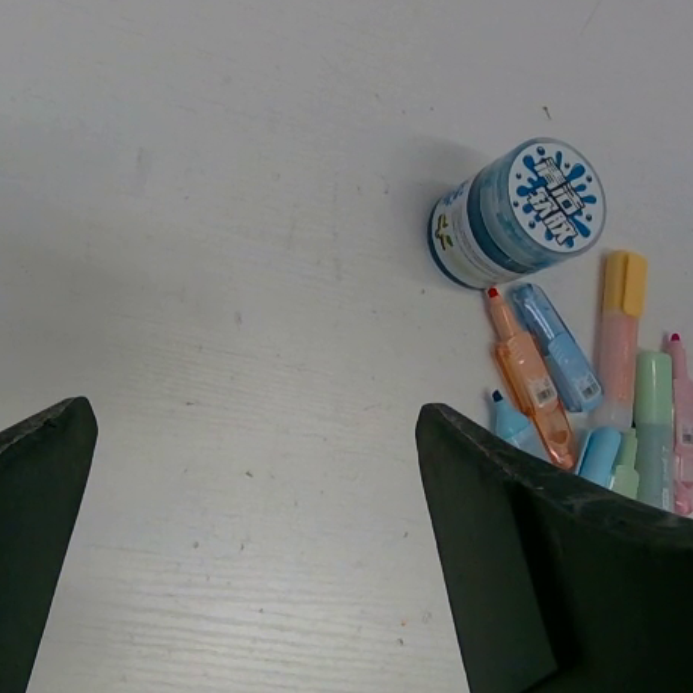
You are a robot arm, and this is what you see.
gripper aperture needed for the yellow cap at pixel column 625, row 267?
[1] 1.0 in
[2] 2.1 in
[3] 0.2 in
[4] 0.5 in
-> 1
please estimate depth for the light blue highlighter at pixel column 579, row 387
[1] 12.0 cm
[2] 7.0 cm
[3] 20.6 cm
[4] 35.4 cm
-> 4
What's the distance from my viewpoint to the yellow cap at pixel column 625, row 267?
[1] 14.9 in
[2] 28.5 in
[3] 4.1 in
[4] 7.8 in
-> 1
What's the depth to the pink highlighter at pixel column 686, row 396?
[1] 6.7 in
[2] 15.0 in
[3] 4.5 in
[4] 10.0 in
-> 2
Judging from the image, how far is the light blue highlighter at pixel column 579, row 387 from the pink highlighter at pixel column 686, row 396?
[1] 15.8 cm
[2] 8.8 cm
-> 2
